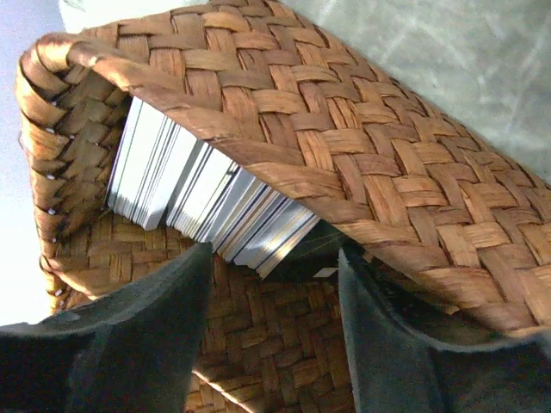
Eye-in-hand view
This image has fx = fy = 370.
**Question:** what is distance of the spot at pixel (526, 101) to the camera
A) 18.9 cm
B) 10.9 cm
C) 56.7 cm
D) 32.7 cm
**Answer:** B

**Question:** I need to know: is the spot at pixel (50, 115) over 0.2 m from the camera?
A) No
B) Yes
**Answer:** A

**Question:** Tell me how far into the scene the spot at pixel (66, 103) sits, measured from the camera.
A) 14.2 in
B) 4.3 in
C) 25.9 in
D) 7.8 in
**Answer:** B

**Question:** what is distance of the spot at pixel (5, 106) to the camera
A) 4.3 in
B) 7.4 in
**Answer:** B

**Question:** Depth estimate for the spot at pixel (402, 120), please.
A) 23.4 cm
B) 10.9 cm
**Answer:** B

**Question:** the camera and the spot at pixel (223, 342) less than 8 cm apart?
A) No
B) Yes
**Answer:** A

